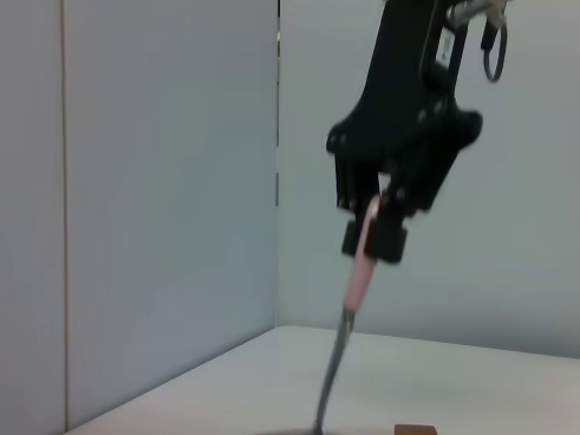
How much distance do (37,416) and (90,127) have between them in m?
0.24

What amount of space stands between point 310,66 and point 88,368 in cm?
49.7

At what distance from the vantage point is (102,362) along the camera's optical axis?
637 mm

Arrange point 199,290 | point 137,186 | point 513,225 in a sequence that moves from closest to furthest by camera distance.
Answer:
point 137,186 < point 199,290 < point 513,225

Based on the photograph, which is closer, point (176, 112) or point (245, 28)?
point (176, 112)

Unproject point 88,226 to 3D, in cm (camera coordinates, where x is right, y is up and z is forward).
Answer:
(-17.1, -0.7, 61.0)

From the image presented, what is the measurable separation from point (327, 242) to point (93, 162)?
41.0cm

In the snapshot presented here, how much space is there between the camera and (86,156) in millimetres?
603

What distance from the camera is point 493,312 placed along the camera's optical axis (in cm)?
89.3

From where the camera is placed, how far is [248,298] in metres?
0.90

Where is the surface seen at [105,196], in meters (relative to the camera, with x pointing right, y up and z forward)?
(-0.161, 0.018, 0.629)

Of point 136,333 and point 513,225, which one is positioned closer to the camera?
point 136,333

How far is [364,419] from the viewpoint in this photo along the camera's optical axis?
631 mm

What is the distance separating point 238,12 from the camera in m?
0.83

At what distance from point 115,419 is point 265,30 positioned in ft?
1.67

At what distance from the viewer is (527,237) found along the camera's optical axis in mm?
876

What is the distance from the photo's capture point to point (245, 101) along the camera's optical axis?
0.86 m

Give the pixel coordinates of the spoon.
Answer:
[331, 375]
